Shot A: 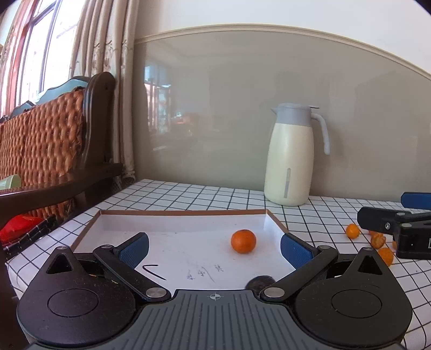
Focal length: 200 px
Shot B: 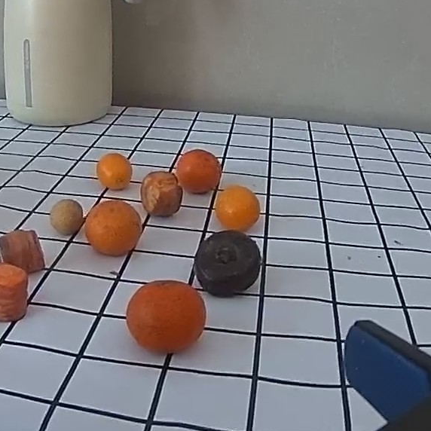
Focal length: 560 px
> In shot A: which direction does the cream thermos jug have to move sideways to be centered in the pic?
left
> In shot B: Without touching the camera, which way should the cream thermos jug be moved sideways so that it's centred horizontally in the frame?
right
